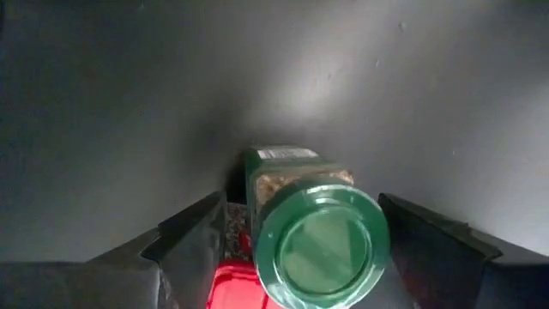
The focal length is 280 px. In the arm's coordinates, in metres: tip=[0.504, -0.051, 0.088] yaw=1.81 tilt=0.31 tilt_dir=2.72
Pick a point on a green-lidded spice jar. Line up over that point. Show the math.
Green-lidded spice jar: pixel (319, 225)
Spot straight below the gripper: (306, 204)
Gap right in the image: about -0.003 m
Gap up in the image: about 0.000 m
Image right, in the arm's axes = (cos(yaw), sin(yaw)) = (cos(1.81), sin(1.81)) = (-0.237, 0.972)
Image up, in the arm's axes = (-sin(yaw), cos(yaw)) = (-0.972, -0.237)
Move = gap right * image right + gap up * image up = -0.003 * (-0.237, 0.972) + 0.000 * (-0.972, -0.237) = (0.001, -0.003) m
New position = tip + move = (0.504, -0.051) + (0.001, -0.003) = (0.505, -0.054) m
Length of the move = sqrt(0.001^2 + (-0.003)^2) = 0.003 m
Lined up already (within 0.02 m)? 0.003 < 0.02, so yes
